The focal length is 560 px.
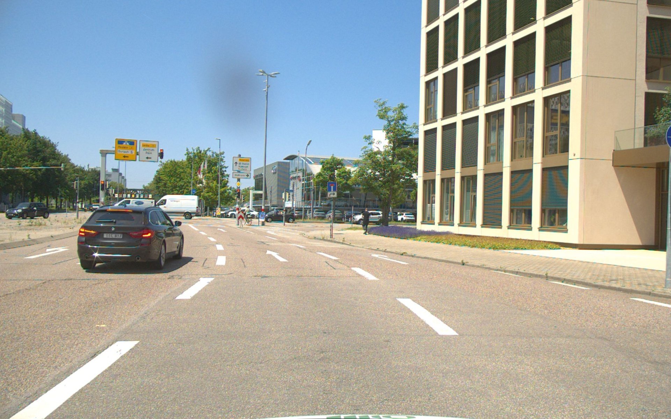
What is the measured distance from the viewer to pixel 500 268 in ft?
56.4

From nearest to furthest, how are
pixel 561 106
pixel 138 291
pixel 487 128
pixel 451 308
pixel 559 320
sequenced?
pixel 559 320, pixel 451 308, pixel 138 291, pixel 561 106, pixel 487 128

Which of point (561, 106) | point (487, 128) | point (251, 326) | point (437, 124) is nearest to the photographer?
point (251, 326)

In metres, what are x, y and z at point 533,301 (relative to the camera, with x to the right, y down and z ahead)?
(3.35, 1.58, 9.83)

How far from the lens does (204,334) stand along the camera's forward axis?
21.4ft

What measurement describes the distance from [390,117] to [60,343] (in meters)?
48.9

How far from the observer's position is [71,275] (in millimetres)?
11829

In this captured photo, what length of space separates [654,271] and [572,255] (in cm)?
595

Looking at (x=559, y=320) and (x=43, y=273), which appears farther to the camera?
(x=43, y=273)

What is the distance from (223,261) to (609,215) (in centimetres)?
1980

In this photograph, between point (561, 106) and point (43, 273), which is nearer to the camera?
point (43, 273)

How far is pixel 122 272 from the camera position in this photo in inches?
495

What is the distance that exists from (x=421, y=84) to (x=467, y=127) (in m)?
7.61

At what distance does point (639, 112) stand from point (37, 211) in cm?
4723

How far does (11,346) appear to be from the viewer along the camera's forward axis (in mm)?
5947

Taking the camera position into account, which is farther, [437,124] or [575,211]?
[437,124]

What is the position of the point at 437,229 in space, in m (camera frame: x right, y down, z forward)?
(6.61, 1.51, 38.76)

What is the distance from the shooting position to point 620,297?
35.8ft

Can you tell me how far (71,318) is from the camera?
731 centimetres

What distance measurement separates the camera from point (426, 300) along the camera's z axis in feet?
30.9

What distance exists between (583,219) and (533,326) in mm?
21420

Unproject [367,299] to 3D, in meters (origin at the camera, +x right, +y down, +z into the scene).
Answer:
(0.43, 1.47, 9.32)

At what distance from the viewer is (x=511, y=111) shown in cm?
3208
